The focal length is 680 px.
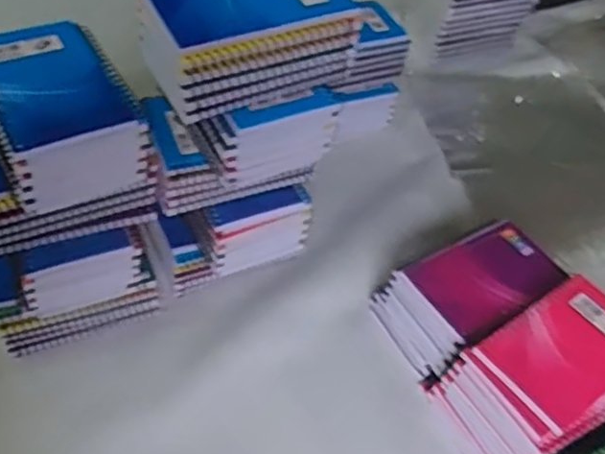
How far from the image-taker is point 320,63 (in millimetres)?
471

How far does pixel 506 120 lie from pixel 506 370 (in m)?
0.437

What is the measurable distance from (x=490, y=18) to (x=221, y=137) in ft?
1.861

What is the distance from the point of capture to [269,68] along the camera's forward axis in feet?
1.477

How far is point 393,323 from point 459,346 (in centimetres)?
8.8

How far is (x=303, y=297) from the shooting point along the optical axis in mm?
631

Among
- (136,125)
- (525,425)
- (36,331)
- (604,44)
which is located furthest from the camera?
(604,44)

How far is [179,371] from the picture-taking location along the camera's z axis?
1.872 feet

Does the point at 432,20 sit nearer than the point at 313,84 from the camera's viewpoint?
No

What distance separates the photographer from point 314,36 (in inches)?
17.68

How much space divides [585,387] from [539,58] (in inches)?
23.63

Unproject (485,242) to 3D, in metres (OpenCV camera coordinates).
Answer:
(0.162, 0.013, 0.613)

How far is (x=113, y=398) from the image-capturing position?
1.798 feet

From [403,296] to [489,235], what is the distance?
9.9cm

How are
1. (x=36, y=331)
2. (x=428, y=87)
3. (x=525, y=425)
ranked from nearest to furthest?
(x=525, y=425), (x=36, y=331), (x=428, y=87)

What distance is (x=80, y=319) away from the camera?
56.1 cm

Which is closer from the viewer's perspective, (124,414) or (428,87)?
(124,414)

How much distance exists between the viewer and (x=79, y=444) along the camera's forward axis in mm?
517

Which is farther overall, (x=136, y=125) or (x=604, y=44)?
(x=604, y=44)

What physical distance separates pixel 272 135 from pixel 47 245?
0.627 feet

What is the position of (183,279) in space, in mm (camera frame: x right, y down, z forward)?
(-108, 48, 615)

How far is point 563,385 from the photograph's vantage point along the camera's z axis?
20.03 inches

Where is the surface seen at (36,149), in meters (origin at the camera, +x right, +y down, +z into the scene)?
(-0.165, -0.048, 0.410)
